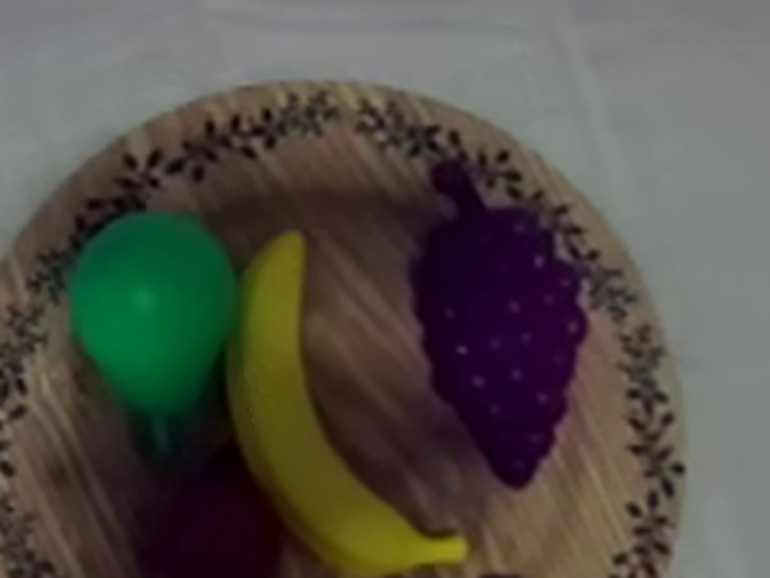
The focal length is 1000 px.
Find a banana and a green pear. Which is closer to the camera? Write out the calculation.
Banana: at (281, 432), depth ≈ 36.3 cm
Green pear: at (152, 301), depth ≈ 32.9 cm
Depths: 32.9 < 36.3
Closer to the camera: green pear
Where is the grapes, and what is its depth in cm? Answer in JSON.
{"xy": [501, 330], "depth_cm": 37.8}
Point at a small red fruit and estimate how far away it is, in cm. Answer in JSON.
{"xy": [214, 527], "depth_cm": 34.6}
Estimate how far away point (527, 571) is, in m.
0.420
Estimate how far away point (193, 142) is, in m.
0.381
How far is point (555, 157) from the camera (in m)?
0.434
